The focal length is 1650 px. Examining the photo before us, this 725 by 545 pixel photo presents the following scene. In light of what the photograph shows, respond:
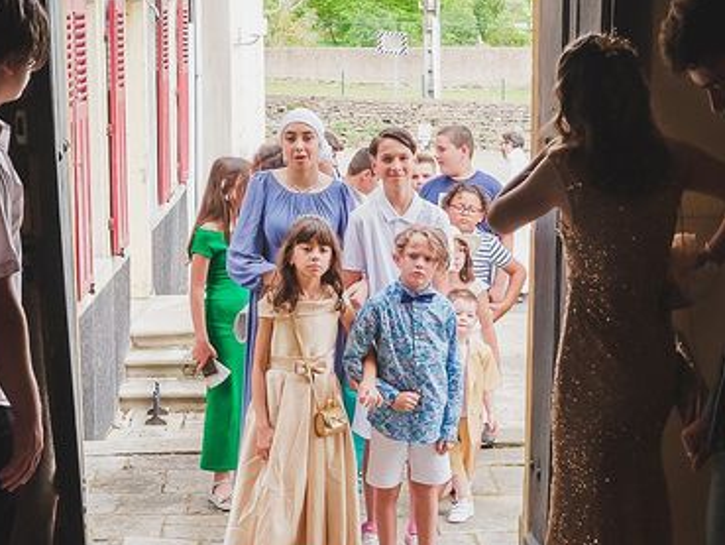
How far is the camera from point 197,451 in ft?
31.0

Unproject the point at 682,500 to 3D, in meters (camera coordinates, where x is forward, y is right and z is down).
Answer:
(4.76, 0.93, 0.66)

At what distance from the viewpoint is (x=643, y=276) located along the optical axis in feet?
12.9

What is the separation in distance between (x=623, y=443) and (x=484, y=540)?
12.4 ft

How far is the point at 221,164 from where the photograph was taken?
7.85 meters

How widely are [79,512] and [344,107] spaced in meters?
36.6

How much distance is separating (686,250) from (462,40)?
217 ft

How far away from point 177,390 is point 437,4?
18.9 metres

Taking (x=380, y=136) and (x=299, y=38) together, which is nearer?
(x=380, y=136)

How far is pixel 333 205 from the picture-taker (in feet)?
24.6

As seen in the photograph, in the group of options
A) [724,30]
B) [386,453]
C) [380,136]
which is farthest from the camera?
[380,136]

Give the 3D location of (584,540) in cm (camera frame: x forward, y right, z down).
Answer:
(405, 55, 66)

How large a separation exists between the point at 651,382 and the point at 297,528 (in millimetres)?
2816

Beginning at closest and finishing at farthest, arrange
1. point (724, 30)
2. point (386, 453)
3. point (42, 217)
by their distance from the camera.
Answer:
point (724, 30)
point (42, 217)
point (386, 453)

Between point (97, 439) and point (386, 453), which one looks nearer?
point (386, 453)

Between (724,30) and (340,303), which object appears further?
(340,303)

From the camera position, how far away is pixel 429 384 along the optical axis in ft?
21.2

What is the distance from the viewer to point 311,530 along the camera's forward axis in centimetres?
651

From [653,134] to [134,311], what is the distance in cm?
940

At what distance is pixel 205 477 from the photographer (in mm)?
8955

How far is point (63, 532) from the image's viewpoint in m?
4.37

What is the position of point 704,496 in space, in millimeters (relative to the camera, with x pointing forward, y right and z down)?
(4751, 988, 648)

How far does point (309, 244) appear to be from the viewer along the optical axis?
21.6 ft
